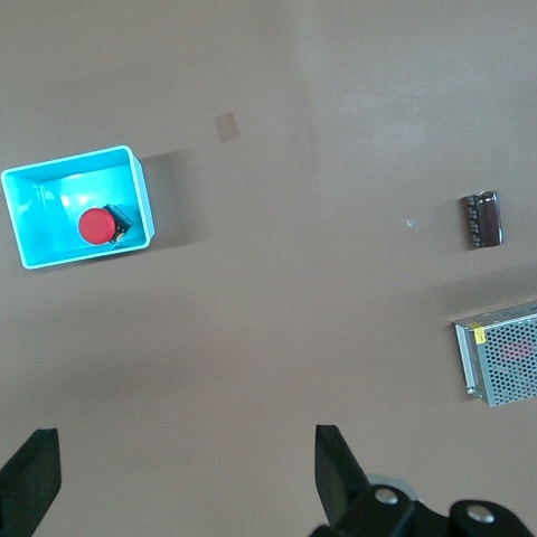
the button seen at (x=95, y=226) position wrt fingertips (cm; count right and up and forward as positive) ... (-11.8, 8.5, 29.9)
